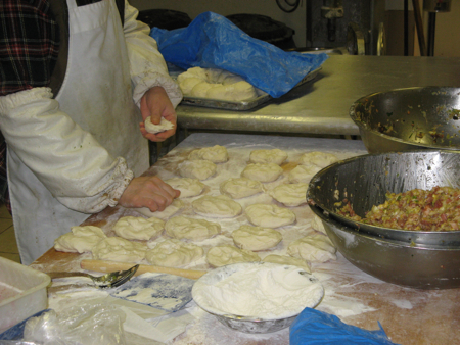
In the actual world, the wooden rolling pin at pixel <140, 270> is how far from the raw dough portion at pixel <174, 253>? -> roughly 8.4cm
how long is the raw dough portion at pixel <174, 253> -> roughly 10.4cm
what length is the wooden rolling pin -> roughly 21.2cm
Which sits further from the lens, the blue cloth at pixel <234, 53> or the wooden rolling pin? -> the blue cloth
